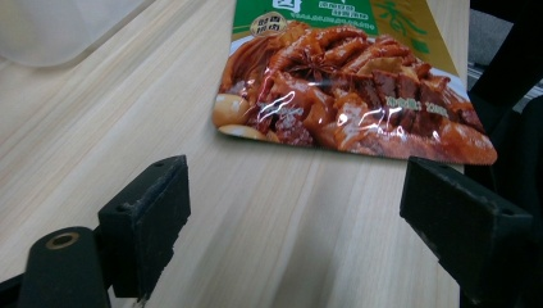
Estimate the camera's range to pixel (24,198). 0.124 m.
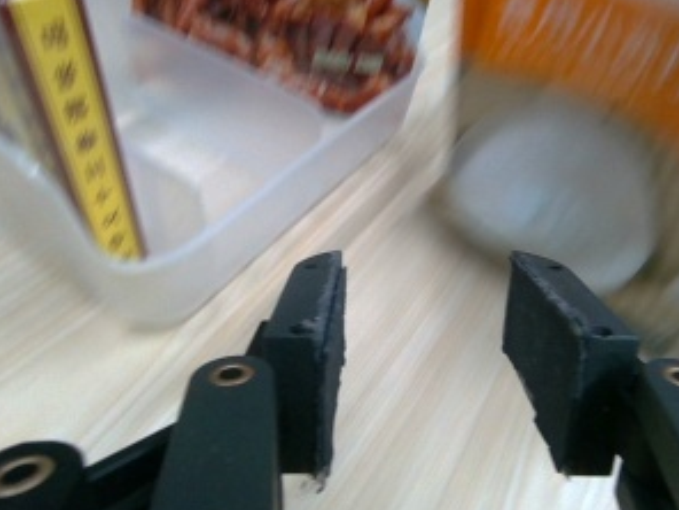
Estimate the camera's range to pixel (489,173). 0.220 m.
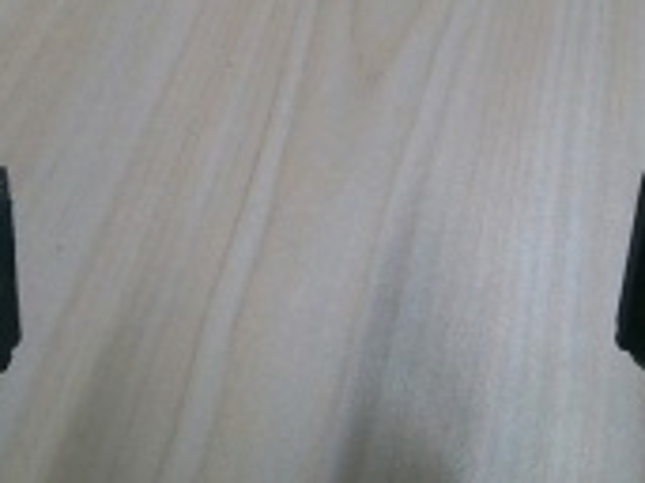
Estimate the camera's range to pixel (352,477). 0.130 m.
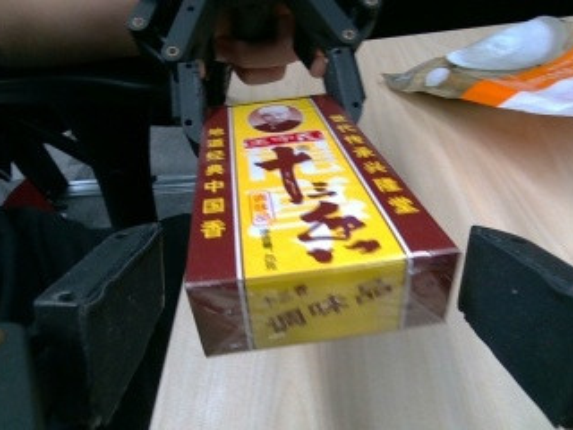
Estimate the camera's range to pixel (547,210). 0.255 m.
